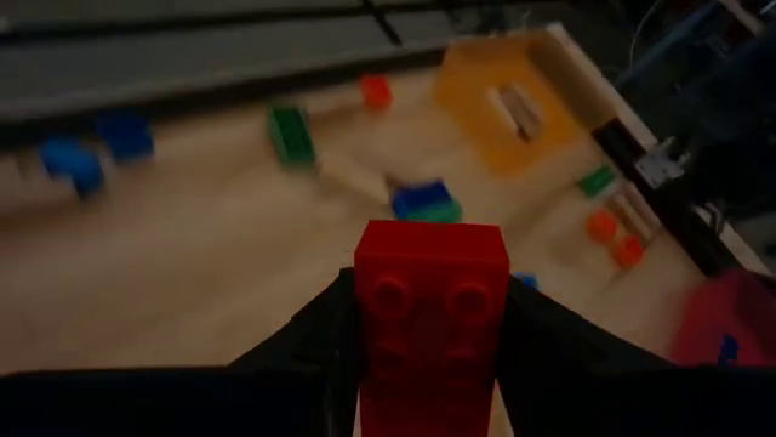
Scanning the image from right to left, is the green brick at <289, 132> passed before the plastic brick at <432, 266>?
no
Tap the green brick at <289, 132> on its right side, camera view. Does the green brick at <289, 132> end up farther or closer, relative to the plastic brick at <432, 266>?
farther
